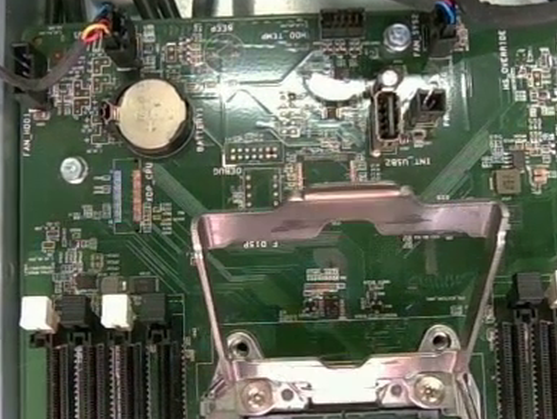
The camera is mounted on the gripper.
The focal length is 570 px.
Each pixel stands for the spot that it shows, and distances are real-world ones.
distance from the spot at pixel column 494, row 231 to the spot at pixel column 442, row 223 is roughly 1.5 centimeters
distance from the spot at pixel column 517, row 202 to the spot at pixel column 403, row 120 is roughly 4.0 centimeters
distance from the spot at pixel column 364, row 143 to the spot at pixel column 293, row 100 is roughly 2.4 centimeters
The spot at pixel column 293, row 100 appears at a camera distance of 16.7 centimeters.
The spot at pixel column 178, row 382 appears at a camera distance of 15.6 centimeters.
